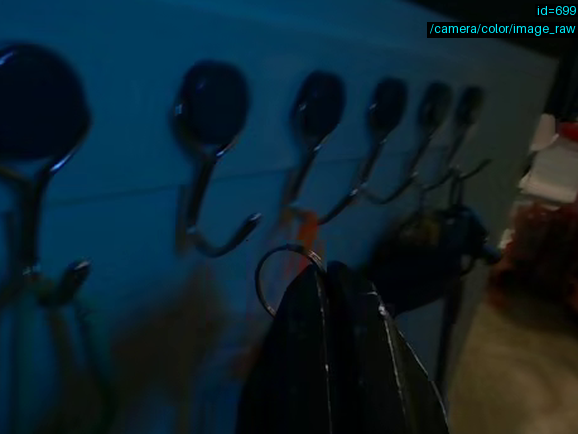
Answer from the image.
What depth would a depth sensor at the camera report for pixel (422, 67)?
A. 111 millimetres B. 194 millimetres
B.
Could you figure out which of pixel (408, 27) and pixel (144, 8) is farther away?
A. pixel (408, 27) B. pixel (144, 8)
A.
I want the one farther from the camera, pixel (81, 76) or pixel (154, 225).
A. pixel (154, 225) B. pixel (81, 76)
A.
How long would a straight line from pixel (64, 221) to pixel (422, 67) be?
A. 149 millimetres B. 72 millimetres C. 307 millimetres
A.
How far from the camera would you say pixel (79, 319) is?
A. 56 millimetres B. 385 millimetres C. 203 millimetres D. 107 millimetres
D.
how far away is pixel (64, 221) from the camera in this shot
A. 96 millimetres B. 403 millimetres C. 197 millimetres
A.
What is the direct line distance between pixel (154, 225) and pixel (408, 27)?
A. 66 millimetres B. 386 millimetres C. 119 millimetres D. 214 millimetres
C.
